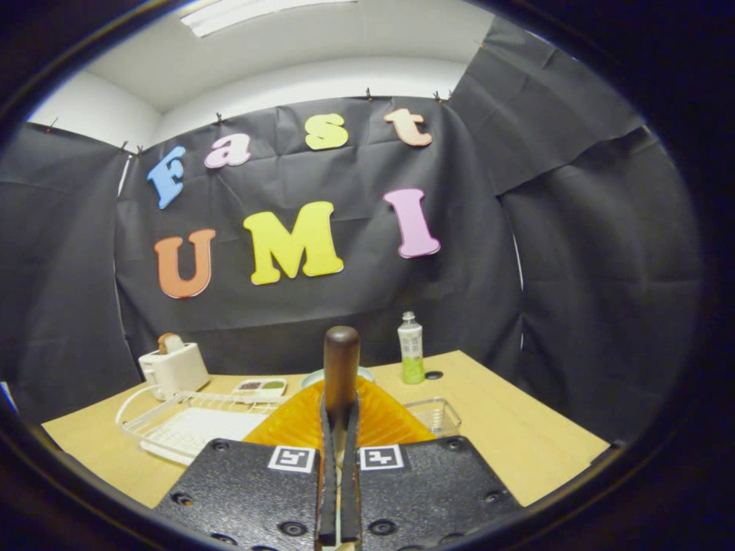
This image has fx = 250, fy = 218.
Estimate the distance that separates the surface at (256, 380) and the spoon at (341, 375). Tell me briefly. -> Roughly 75 centimeters.
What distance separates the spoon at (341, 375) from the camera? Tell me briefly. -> Roughly 9 centimeters from the viewpoint.
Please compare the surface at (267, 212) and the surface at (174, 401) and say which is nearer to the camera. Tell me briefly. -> It looks like the surface at (174, 401) is nearer.
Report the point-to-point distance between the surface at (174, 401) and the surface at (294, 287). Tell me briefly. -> Best guess: 62 centimeters.
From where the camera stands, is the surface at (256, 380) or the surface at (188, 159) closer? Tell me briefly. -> Pretty sure it's the surface at (256, 380).
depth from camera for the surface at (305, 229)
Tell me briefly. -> 91 centimeters.
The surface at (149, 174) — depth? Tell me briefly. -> It's roughly 80 centimeters from the lens.
